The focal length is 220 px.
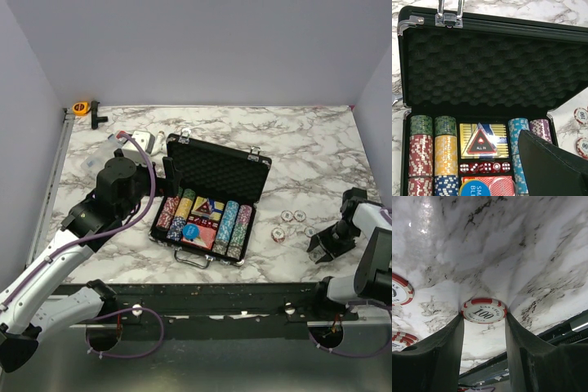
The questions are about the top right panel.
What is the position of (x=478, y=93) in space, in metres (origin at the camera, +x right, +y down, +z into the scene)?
(-0.020, -0.007, 0.387)

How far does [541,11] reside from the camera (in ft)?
2.157

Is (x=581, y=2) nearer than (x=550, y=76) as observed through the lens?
No

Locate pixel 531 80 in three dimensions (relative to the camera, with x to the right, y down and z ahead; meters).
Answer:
(0.065, -0.028, 0.365)

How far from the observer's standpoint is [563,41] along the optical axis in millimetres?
272

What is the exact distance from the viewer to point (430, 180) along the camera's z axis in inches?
13.59

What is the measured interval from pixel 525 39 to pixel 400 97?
0.272m

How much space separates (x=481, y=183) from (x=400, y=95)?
8.98 inches

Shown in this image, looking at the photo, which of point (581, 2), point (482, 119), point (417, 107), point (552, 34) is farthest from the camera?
point (581, 2)

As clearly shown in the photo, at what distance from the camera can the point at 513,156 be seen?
417 millimetres

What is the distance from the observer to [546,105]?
457mm

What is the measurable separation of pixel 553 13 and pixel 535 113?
0.353 metres

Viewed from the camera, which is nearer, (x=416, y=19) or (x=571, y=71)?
(x=416, y=19)

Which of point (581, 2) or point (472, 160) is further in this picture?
point (581, 2)

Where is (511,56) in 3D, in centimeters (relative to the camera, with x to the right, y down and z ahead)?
(2.8, -5.4, 30.2)

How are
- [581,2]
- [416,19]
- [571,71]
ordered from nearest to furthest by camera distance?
[416,19] → [571,71] → [581,2]

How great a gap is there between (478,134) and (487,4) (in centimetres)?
37.3

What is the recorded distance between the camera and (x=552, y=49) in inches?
11.83

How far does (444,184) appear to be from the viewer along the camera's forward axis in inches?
13.55

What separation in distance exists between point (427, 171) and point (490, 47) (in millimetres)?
216

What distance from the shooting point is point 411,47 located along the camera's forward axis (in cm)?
25.8

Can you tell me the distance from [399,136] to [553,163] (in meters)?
0.358

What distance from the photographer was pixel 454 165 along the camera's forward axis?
0.366 metres
